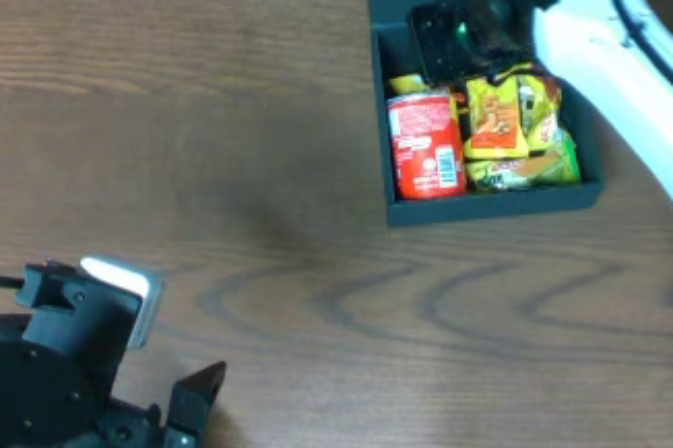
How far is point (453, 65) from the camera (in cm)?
75.7
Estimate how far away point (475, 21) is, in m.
0.70
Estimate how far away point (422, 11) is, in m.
0.75
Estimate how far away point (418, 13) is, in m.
0.75
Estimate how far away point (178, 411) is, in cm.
51.0
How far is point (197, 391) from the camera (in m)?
0.51
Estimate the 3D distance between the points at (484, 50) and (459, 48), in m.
0.03
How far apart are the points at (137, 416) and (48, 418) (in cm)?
10.5
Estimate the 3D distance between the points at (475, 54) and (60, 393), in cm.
43.2
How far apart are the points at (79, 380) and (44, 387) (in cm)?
1.6
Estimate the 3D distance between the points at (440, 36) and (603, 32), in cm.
22.3
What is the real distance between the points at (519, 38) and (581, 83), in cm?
6.1
